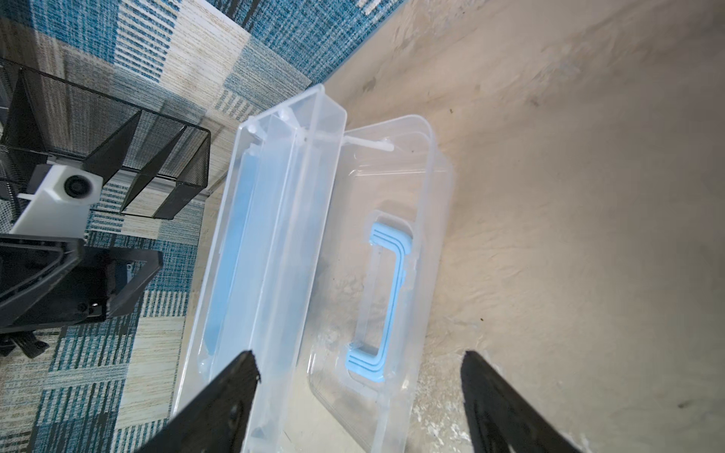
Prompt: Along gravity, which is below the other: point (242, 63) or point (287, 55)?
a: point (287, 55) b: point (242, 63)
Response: a

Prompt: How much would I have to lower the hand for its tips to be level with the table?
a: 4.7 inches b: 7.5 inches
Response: a

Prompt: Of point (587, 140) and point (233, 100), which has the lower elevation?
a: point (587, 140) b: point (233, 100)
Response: a

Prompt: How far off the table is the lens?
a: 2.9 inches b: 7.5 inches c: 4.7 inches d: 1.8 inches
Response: b

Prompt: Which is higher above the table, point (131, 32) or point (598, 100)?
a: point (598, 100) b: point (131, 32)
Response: b

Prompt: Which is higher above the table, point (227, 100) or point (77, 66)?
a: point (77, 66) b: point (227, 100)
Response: a

